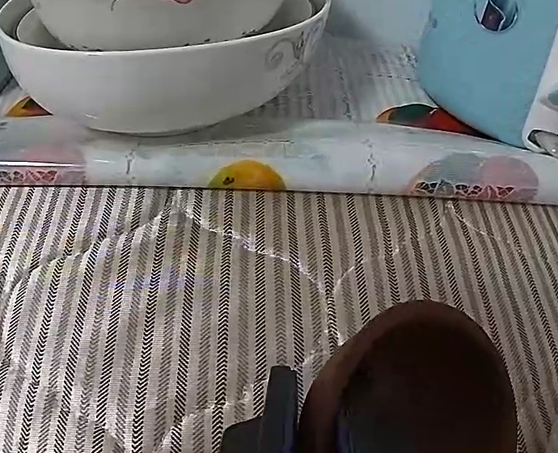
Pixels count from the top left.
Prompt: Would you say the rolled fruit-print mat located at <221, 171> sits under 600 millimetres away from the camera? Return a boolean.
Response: true

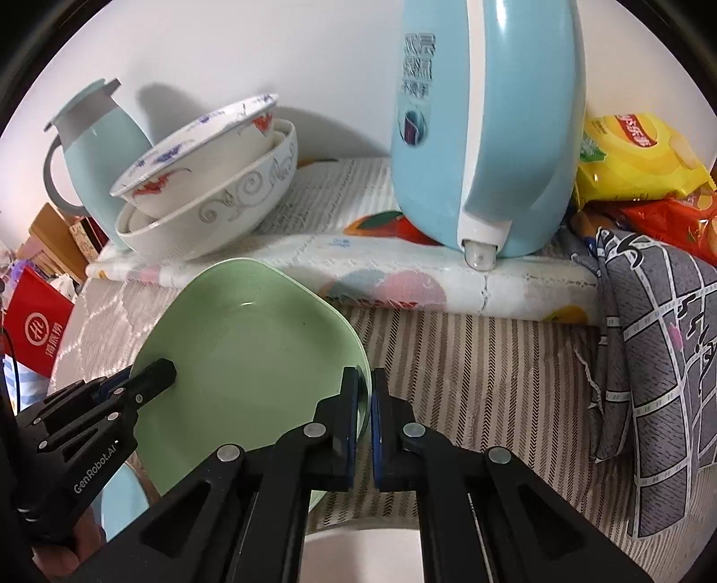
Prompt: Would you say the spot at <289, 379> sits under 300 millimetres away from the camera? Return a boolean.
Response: true

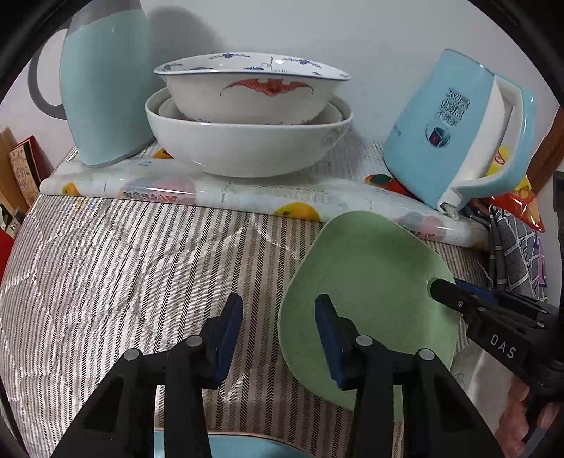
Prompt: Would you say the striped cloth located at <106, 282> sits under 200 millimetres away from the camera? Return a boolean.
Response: true

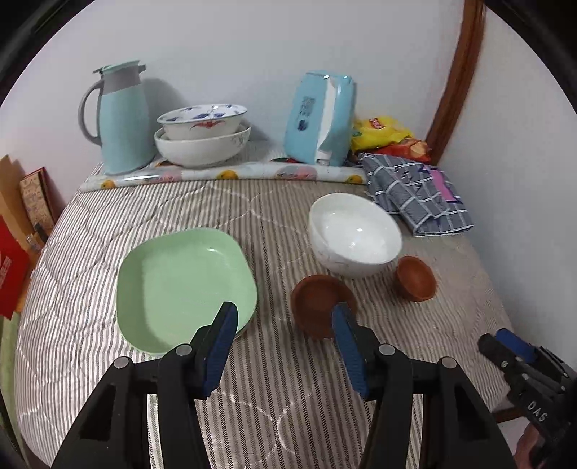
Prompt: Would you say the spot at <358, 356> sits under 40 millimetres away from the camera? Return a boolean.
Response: false

